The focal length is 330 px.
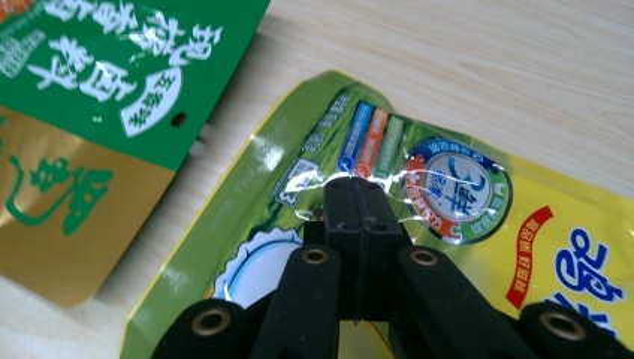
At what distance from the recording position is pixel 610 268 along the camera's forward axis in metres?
0.125

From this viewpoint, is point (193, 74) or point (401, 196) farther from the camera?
point (193, 74)

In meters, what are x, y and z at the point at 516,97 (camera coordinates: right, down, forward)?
(0.101, -0.042, 0.162)

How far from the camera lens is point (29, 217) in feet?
0.428

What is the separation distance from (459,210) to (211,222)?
10.1 cm

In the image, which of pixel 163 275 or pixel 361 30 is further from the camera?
pixel 361 30

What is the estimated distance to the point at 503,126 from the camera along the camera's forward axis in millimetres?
155

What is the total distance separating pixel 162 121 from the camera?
0.144 metres

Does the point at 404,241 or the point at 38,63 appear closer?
the point at 404,241

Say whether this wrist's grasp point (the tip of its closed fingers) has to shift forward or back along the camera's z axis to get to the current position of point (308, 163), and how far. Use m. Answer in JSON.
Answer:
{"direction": "forward", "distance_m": 0.025}

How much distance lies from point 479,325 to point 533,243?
0.323 feet

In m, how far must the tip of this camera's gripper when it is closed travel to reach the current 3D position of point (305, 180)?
0.024

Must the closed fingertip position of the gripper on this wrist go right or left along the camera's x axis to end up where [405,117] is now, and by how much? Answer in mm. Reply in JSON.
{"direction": "right", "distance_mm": 31}

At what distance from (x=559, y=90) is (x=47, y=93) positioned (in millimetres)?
253

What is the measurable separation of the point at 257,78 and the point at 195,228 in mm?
83

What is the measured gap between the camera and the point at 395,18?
186 mm

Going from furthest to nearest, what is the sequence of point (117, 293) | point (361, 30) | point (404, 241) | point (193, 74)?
point (361, 30)
point (193, 74)
point (117, 293)
point (404, 241)

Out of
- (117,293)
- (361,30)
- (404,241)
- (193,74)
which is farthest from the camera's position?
(361,30)

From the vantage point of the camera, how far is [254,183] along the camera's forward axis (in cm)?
13.6

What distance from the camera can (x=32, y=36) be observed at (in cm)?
16.5

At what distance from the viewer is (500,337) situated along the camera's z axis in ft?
0.160

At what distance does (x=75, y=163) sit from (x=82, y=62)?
0.057 m

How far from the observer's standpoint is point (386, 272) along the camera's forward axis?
7.8 centimetres

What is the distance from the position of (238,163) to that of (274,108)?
0.112ft

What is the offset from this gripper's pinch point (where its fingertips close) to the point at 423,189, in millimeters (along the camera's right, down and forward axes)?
(35, -5, 21)

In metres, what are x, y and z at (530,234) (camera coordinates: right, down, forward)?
(0.087, 0.022, 0.130)

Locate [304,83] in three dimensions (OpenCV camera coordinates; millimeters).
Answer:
(-6, -49, 162)
